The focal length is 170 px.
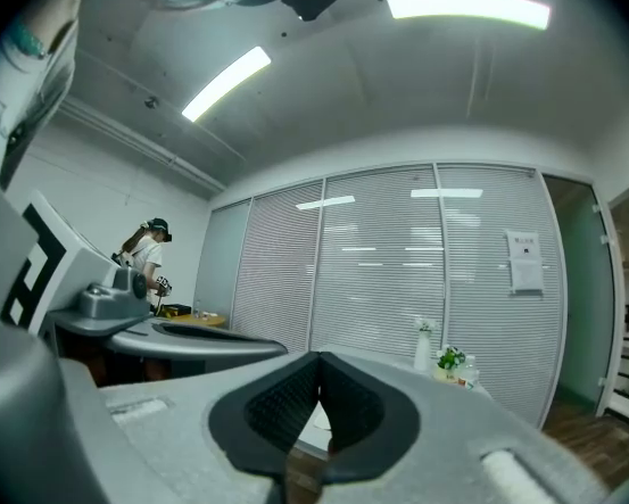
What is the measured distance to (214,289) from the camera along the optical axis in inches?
88.84

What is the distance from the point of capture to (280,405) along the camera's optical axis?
6.0 cm

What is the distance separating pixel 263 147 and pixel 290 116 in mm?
678

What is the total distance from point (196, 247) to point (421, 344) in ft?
10.775

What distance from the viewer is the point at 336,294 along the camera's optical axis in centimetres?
146.9

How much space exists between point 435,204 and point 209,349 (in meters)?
1.692

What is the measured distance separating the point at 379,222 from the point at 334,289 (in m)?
0.718

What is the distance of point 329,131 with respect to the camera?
2079 millimetres

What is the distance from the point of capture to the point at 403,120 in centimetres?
162.4

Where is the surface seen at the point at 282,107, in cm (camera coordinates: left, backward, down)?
(50.9, -226.6, -226.6)

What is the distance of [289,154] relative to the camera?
2.284 meters

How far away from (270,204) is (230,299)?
1.334 m

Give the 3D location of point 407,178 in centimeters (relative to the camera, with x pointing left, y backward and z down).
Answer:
(-87.4, -145.0, -71.5)

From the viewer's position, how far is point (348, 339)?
4.288 feet

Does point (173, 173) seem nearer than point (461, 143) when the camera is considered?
No

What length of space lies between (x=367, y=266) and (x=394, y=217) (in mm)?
494

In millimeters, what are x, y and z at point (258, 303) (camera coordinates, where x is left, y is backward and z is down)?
(625, -1817, 564)

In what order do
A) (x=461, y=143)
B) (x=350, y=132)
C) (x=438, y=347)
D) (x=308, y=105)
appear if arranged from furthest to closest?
(x=308, y=105)
(x=350, y=132)
(x=461, y=143)
(x=438, y=347)

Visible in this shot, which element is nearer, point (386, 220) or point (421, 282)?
point (421, 282)

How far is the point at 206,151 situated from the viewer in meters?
2.694

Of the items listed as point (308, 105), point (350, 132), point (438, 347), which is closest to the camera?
point (438, 347)

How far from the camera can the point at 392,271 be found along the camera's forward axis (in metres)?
1.304

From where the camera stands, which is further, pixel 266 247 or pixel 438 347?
pixel 266 247
